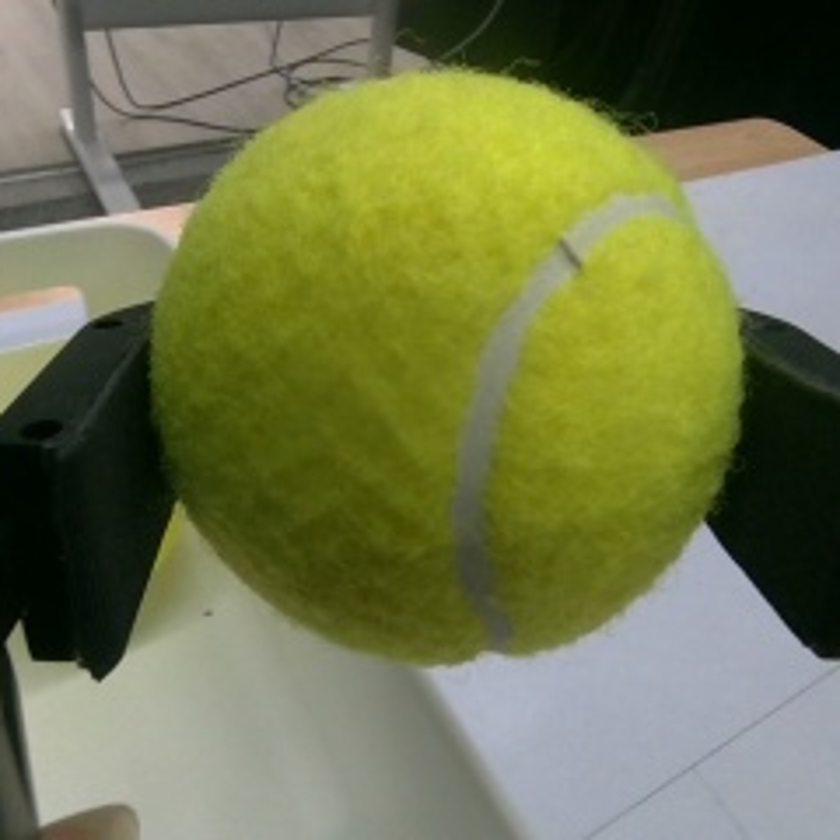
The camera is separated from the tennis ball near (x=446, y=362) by 7 centimeters.
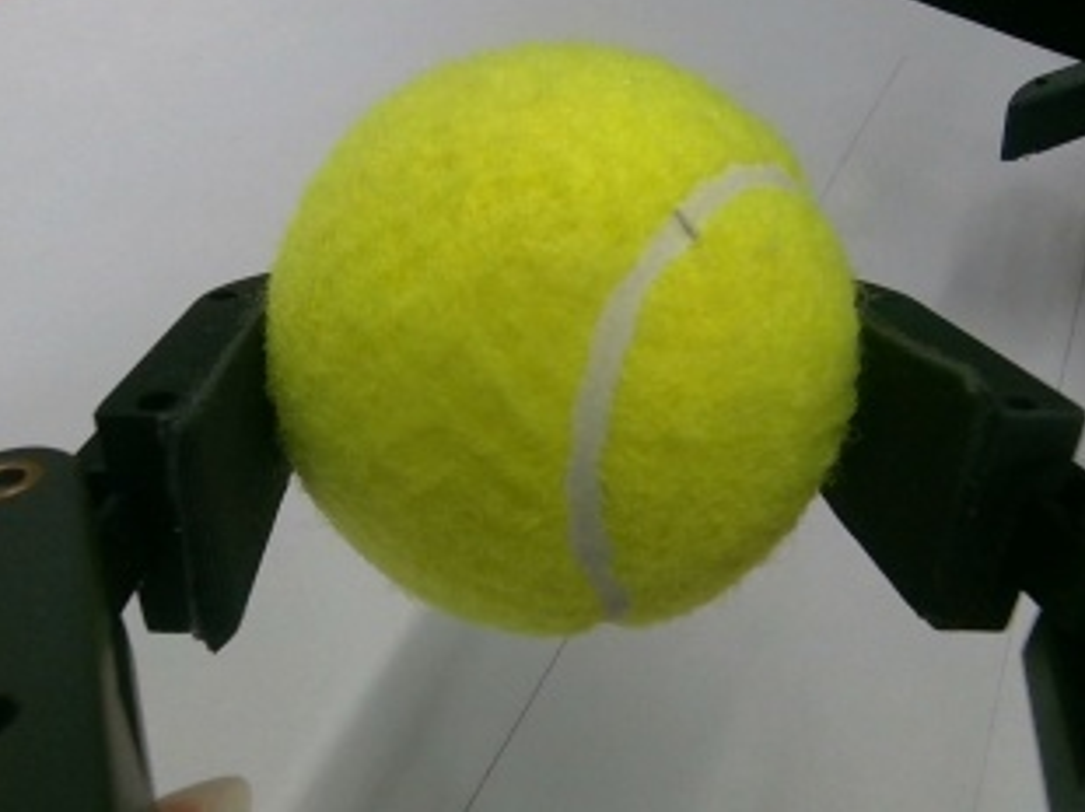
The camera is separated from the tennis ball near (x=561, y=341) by 7 centimeters.
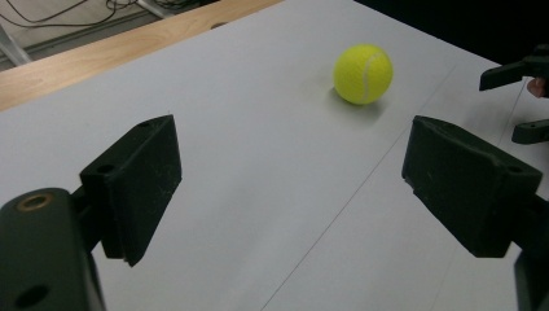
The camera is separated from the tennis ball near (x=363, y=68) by 30 centimeters.
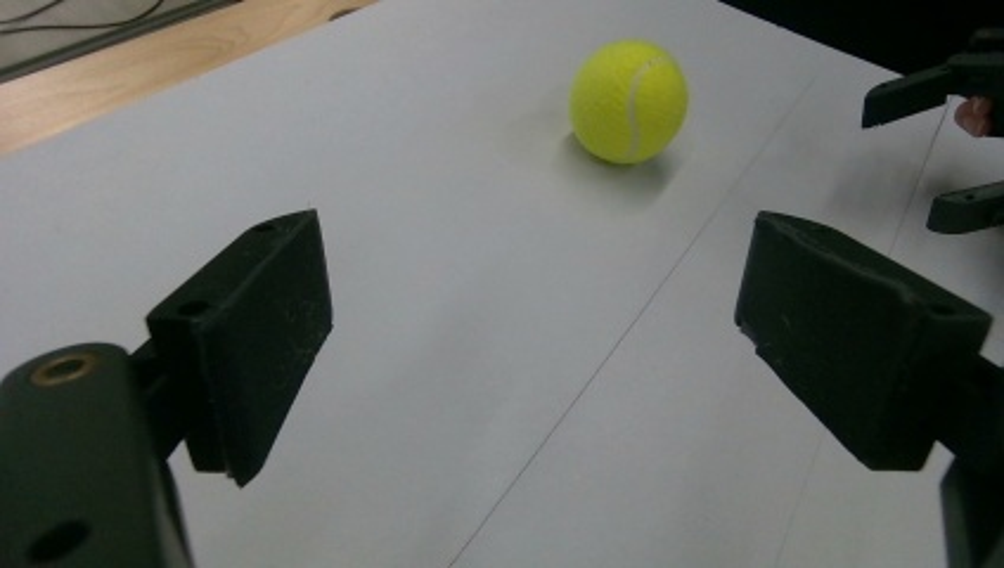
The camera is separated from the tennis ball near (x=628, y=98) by 27 centimeters.
